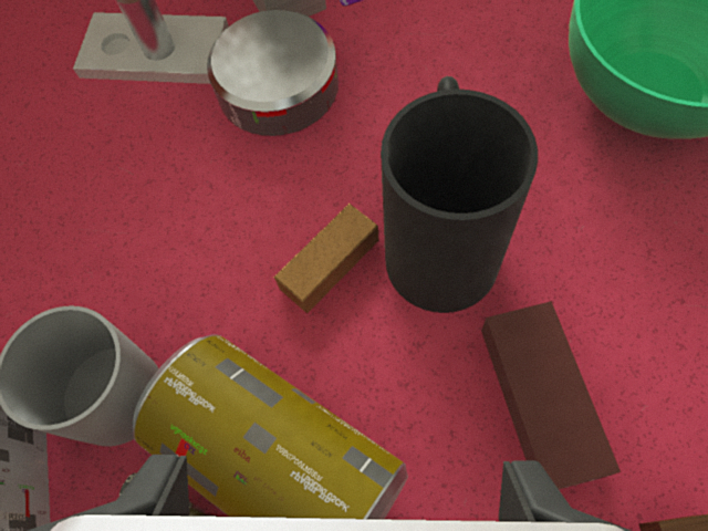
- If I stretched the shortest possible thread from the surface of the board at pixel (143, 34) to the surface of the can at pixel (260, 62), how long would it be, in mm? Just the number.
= 5
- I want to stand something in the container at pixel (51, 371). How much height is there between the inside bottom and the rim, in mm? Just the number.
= 59
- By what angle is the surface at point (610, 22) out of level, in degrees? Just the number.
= 50
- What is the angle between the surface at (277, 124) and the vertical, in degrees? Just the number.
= 0
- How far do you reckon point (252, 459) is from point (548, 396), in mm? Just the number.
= 151
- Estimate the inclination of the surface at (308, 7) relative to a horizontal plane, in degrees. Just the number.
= 90
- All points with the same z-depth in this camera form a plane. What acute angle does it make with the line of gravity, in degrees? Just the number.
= 66
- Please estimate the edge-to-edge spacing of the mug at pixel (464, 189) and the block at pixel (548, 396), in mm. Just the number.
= 15
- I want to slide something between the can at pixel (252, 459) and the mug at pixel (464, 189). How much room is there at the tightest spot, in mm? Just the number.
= 81
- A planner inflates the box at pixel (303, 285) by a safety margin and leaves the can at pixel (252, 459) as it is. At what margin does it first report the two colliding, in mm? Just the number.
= 43
